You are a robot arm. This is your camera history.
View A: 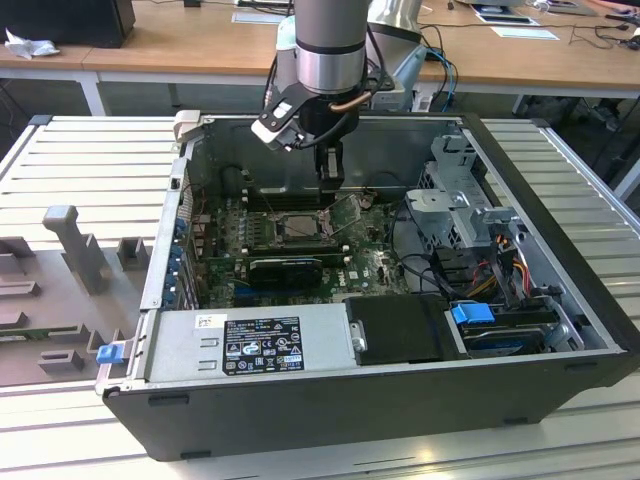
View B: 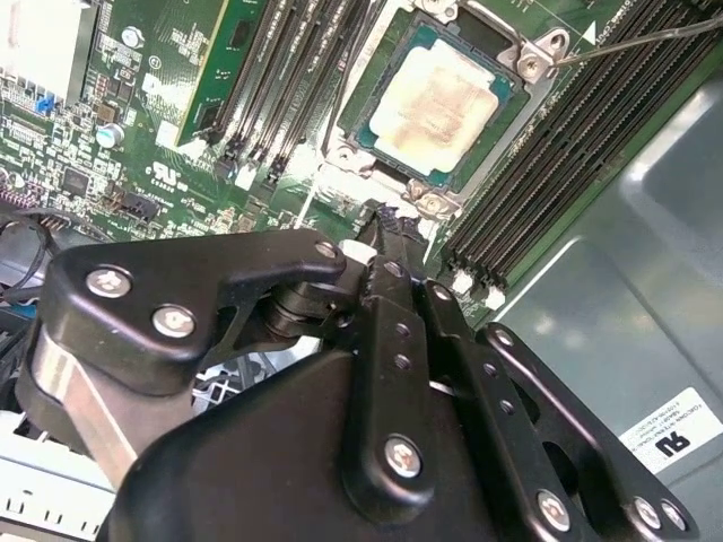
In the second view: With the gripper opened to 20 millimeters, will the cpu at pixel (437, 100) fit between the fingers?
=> No
